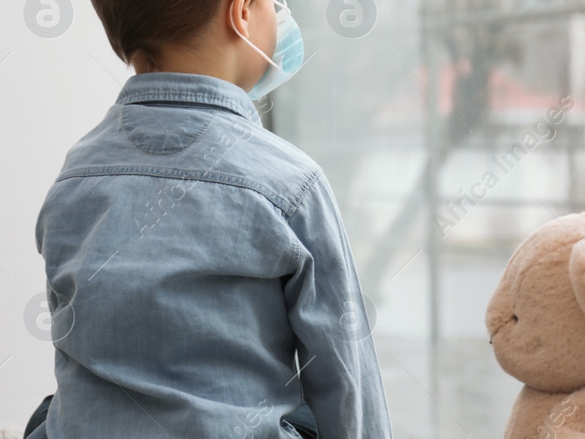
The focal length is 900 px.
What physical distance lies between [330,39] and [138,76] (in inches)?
27.3

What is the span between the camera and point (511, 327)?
912mm

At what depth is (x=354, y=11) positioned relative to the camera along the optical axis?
1524 millimetres

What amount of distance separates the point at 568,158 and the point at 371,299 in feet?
1.59

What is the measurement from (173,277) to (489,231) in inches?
22.9

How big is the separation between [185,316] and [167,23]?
0.32 m

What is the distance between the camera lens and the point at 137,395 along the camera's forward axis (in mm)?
901

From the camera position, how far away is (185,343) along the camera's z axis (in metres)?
0.90

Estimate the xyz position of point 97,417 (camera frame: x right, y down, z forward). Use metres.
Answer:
(-0.20, 0.20, 0.91)

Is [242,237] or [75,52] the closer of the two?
[242,237]

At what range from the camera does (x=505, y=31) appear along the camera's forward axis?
49.8 inches

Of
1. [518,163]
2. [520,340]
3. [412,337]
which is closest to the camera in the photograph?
[520,340]

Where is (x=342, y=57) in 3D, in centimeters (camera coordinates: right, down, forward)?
(9, -29, 159)

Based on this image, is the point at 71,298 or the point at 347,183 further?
the point at 347,183

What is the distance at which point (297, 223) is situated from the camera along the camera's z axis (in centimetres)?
95

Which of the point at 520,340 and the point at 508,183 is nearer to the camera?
the point at 520,340

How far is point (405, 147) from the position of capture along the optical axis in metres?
1.45

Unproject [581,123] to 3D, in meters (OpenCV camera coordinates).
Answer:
(0.36, -0.12, 1.18)

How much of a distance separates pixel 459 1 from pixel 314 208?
0.52 metres

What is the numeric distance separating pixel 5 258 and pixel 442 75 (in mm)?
808

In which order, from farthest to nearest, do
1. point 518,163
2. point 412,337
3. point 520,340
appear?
point 412,337 > point 518,163 > point 520,340

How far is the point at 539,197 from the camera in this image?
1.25 metres

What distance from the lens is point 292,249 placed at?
0.92 metres
